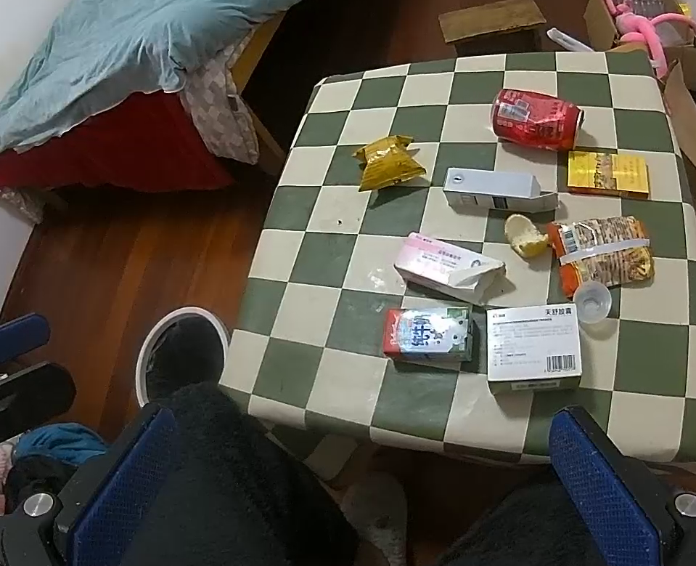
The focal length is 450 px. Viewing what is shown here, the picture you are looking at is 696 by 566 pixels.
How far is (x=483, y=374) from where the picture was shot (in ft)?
1.421

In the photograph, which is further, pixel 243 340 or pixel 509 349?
pixel 243 340

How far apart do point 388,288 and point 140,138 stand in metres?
0.996

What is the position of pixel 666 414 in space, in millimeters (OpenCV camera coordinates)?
(304, 128, 338)

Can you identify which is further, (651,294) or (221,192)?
(221,192)

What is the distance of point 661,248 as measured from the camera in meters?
0.401

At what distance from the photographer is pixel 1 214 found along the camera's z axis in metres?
1.663

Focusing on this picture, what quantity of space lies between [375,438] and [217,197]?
112.6cm

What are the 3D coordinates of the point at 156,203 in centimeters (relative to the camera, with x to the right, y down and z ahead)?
(-70.8, -29.2, 153.2)

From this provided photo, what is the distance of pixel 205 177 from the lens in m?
1.243

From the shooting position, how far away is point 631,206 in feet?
1.427

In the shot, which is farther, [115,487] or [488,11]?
[488,11]

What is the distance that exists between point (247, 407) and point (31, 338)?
344 mm

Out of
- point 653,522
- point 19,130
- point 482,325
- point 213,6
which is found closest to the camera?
point 653,522

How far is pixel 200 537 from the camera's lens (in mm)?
398

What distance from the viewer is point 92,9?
1500 millimetres

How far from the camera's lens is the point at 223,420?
513mm

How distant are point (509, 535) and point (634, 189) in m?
0.401

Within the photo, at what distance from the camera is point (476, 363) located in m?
0.441

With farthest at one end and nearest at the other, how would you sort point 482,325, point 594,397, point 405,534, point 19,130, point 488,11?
1. point 19,130
2. point 488,11
3. point 405,534
4. point 482,325
5. point 594,397

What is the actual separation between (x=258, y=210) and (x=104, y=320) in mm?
681

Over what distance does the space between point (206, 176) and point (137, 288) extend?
457 mm

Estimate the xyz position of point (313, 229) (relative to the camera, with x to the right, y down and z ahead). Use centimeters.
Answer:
(-4.6, -7.2, 59.9)
